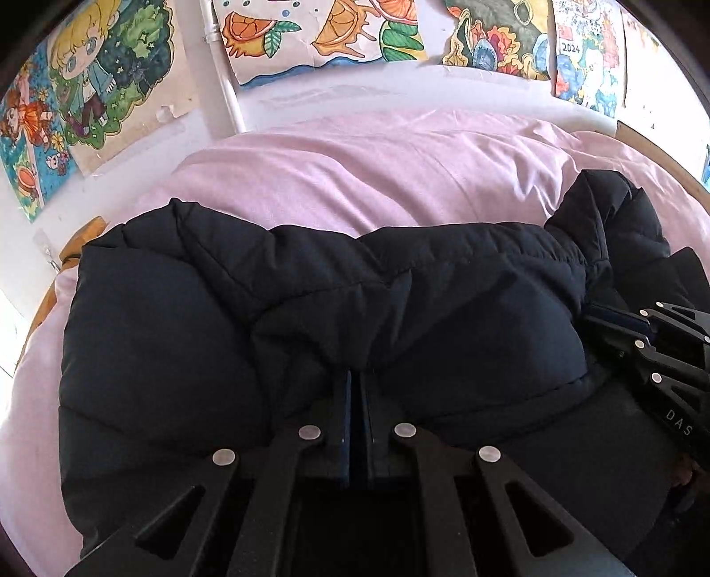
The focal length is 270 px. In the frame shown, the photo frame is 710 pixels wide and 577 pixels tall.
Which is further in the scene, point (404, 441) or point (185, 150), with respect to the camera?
point (185, 150)

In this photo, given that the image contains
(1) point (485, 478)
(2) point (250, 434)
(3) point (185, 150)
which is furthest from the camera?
(3) point (185, 150)

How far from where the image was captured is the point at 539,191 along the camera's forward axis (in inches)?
7.66

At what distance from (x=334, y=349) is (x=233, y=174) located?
0.489ft

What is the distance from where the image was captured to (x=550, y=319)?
0.347ft

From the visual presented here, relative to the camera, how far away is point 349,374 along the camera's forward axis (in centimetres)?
10.0

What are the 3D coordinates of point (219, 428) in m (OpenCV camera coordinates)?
(-0.050, 0.046, 0.089)

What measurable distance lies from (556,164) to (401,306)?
11.29 inches

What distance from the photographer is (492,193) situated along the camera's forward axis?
18.5 cm

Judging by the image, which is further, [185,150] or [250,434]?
[185,150]

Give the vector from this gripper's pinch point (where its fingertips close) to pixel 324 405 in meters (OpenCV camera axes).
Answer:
(-0.008, -0.003, -0.045)

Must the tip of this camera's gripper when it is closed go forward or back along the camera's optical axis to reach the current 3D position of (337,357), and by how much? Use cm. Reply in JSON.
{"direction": "back", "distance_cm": 2.5}

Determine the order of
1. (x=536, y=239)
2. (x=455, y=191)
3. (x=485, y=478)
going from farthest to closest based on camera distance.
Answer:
(x=455, y=191)
(x=536, y=239)
(x=485, y=478)

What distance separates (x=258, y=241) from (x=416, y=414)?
0.102 metres

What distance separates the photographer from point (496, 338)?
10.1 centimetres

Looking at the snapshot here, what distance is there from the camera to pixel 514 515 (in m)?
0.039

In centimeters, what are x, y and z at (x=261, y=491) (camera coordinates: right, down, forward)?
(-2.1, 4.3, 5.1)

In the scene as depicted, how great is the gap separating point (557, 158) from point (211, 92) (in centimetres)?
44.3

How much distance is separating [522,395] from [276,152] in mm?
215

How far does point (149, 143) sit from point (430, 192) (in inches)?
15.44

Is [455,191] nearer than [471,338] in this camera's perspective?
No

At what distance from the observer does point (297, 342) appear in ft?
0.367

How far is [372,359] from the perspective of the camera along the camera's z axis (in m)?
0.103

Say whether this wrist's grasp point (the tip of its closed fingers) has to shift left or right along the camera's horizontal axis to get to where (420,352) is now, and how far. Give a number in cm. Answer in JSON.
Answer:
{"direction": "right", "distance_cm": 2.7}

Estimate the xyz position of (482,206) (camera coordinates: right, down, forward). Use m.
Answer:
(0.101, -0.077, 0.183)

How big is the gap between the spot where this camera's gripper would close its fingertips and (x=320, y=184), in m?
0.118

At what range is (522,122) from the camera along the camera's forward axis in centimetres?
28.0
